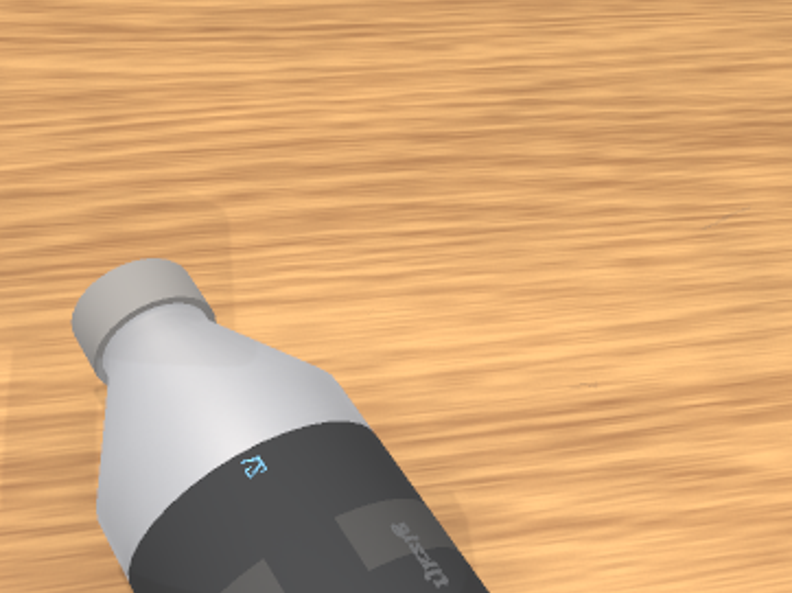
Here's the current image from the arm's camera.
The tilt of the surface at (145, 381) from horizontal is 38 degrees.
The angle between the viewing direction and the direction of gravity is 41 degrees.
